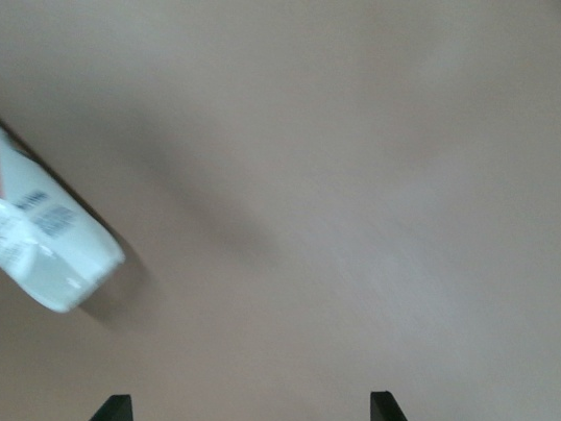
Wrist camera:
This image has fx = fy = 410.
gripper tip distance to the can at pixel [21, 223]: 239 millimeters
